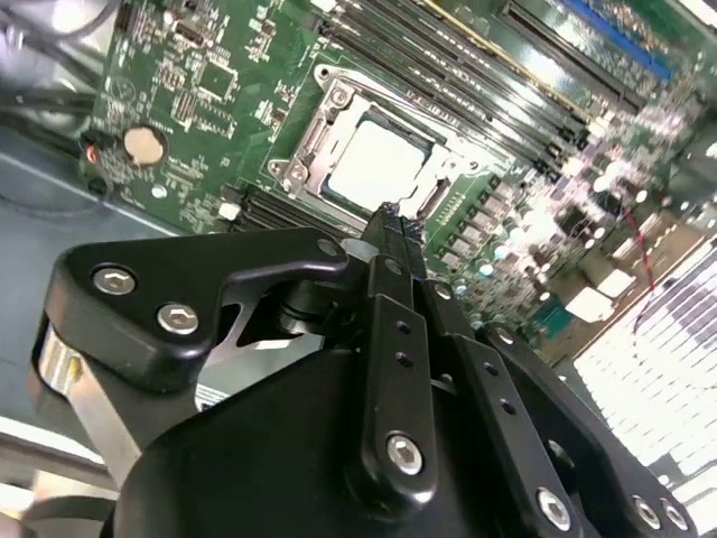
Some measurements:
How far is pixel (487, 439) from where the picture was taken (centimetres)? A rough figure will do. 7 centimeters
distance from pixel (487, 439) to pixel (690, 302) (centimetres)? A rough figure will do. 21 centimeters
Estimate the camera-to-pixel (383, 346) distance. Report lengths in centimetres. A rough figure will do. 8 centimeters
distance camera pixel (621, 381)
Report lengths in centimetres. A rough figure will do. 24 centimeters
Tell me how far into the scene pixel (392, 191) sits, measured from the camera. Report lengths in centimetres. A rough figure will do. 25 centimeters
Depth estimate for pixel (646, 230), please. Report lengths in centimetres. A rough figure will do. 25 centimeters
